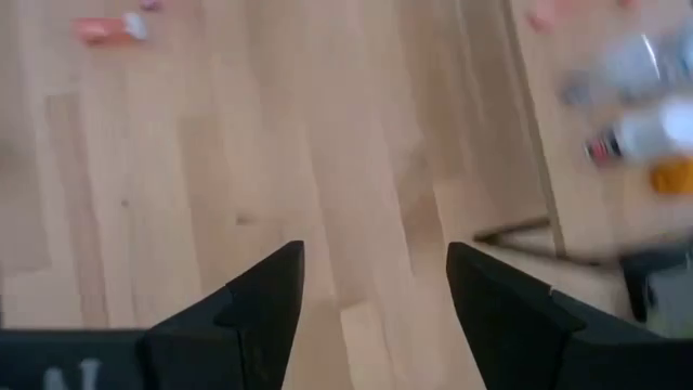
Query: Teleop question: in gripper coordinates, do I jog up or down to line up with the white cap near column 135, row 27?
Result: To aim directly at the white cap near column 135, row 27, the end effector must shift, in its own frame, up.
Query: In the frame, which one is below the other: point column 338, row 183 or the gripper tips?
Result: The gripper tips appear below point column 338, row 183 in the frame.
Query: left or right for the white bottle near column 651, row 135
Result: The white bottle near column 651, row 135 lies to the gripper's right.
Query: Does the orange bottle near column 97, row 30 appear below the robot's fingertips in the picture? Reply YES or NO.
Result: NO.
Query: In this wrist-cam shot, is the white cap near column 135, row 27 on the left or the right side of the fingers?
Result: The side of the gripper that the white cap near column 135, row 27 is on is the left.
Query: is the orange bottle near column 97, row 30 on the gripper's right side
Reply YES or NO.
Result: NO
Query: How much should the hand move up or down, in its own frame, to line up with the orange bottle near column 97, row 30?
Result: The up/down move of the end effector in its own frame that lines it up with the orange bottle near column 97, row 30 is 8.9 cm up.
